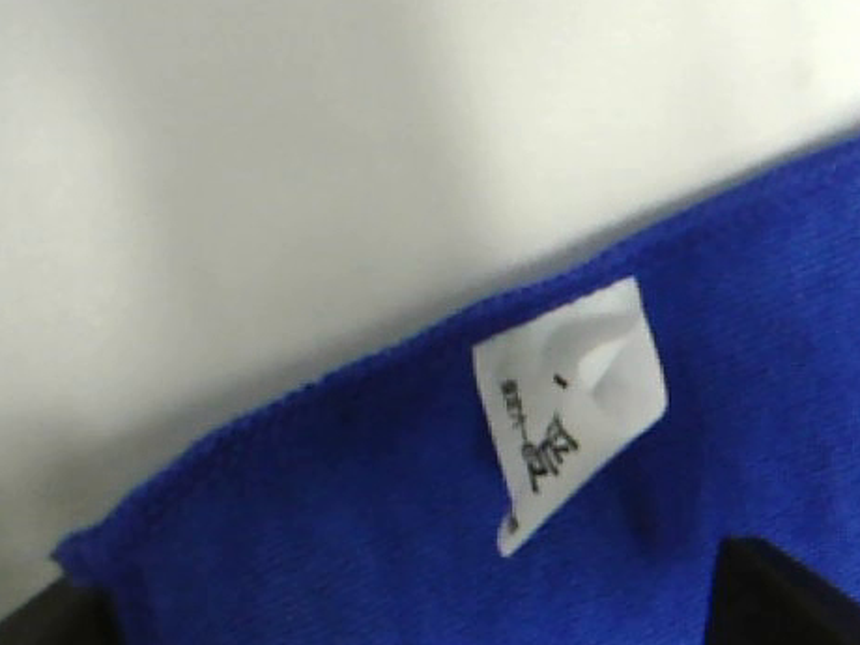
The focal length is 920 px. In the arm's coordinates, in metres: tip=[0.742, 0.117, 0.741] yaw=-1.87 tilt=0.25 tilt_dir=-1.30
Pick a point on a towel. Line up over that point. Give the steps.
Towel: pixel (808, 335)
Where the gripper would land: (409, 568)
Offset right in the picture ≈ 0.060 m
Offset up in the picture ≈ 0.033 m
Picture right, in the arm's axes = (cos(yaw), sin(yaw)) = (cos(-1.87), sin(-1.87)) = (-0.295, -0.956)
Picture up, in the arm's axes = (-sin(yaw), cos(yaw)) = (0.956, -0.295)
Move = offset right × picture right + offset up × picture up = 0.060 × (-0.295, -0.956) + 0.033 × (0.956, -0.295) = (0.014, -0.067) m
New position = tip + move = (0.742, 0.117) + (0.014, -0.067) = (0.756, 0.050) m
Distance to move = √(0.014² + (-0.067)²) = 0.068 m
Lined up already (within 0.02 m)? 0.068 ≥ 0.02, so no
